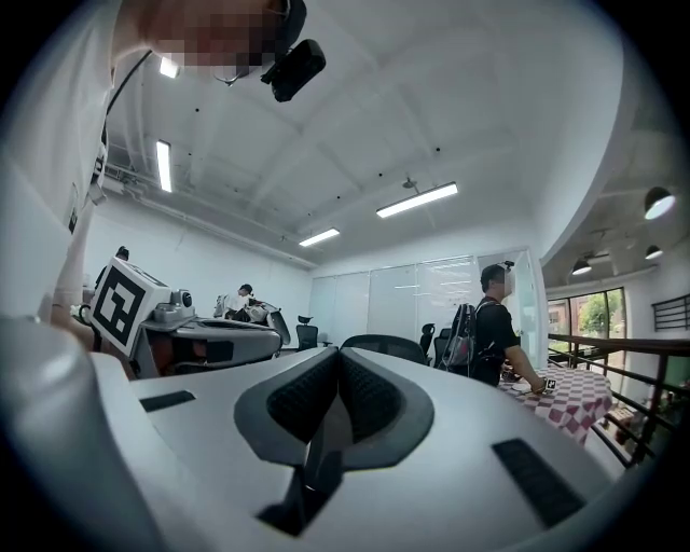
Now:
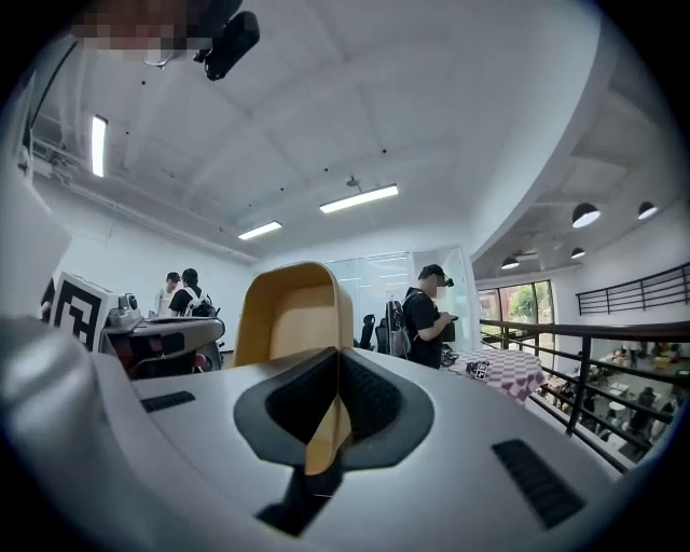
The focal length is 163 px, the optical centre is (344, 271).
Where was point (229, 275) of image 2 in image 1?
[290, 280]
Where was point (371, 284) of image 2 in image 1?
[431, 291]
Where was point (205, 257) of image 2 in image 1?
[268, 262]
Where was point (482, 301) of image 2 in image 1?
[551, 313]
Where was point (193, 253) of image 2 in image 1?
[257, 259]
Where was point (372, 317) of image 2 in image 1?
[431, 327]
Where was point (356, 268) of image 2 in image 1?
[415, 275]
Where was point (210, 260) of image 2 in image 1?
[273, 265]
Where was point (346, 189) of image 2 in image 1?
[403, 191]
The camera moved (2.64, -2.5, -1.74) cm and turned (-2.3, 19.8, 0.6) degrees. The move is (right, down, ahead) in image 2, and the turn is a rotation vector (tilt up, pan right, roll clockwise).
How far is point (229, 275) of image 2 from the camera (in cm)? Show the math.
In image 1: (290, 280)
Lens distortion: too large to triangulate
Depth ~ 396.4 cm
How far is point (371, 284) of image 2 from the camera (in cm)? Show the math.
In image 1: (431, 291)
Lens distortion: small
With the camera's turn undone = (431, 291) rotated by (2.3, -19.8, -0.6) degrees = (368, 282)
Shift in x = 368 - 371 = -3 px, too small to triangulate
Depth ~ 314.4 cm
